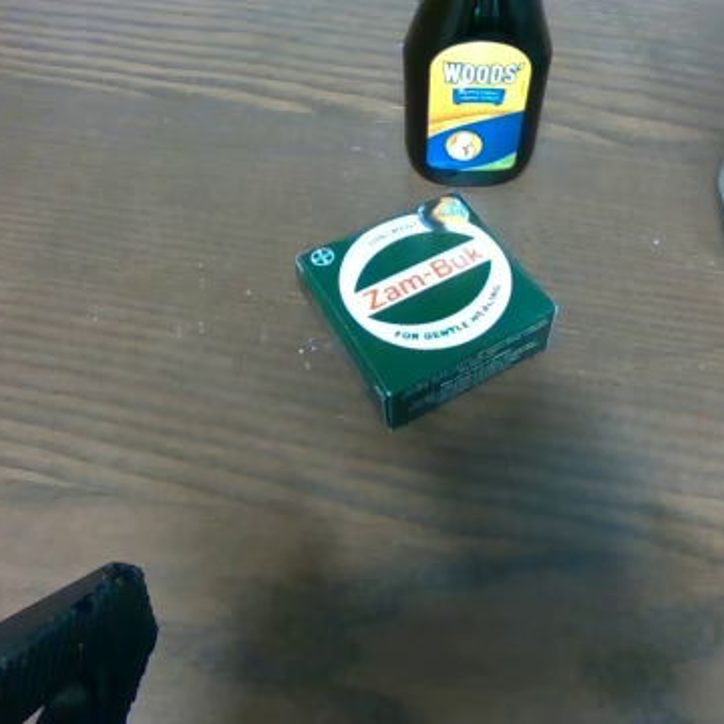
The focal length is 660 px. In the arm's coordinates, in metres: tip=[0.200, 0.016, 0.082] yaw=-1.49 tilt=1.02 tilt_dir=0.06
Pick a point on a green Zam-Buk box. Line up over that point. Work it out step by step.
Green Zam-Buk box: pixel (437, 310)
Spot straight below the gripper: (425, 676)
Offset right in the image ≈ 0.000 m
Offset up in the image ≈ 0.103 m
Image right, in the arm's axes = (cos(yaw), sin(yaw)) = (cos(-1.49), sin(-1.49)) = (0.081, -0.997)
Image up, in the arm's axes = (-sin(yaw), cos(yaw)) = (0.997, 0.081)
Move = offset right × image right + offset up × image up = 0.000 × (0.081, -0.997) + 0.103 × (0.997, 0.081) = (0.103, 0.008) m
New position = tip + move = (0.200, 0.016) + (0.103, 0.008) = (0.303, 0.024) m
Length of the move = √(0.103² + 0.008²) = 0.103 m
Lined up to begin with (within 0.02 m)? 0.103 ≥ 0.02, so no
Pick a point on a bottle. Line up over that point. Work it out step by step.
Bottle: pixel (477, 43)
Spot straight below the gripper: (425, 676)
Offset right in the image ≈ 0.011 m
Offset up in the image ≈ 0.186 m
Image right, in the arm's axes = (cos(yaw), sin(yaw)) = (cos(-1.49), sin(-1.49)) = (0.081, -0.997)
Image up, in the arm's axes = (-sin(yaw), cos(yaw)) = (0.997, 0.081)
Move = offset right × image right + offset up × image up = 0.011 × (0.081, -0.997) + 0.186 × (0.997, 0.081) = (0.186, 0.004) m
New position = tip + move = (0.200, 0.016) + (0.186, 0.004) = (0.386, 0.020) m
Length of the move = √(0.186² + 0.004²) = 0.186 m
Lined up to begin with (within 0.02 m)? 0.186 ≥ 0.02, so no
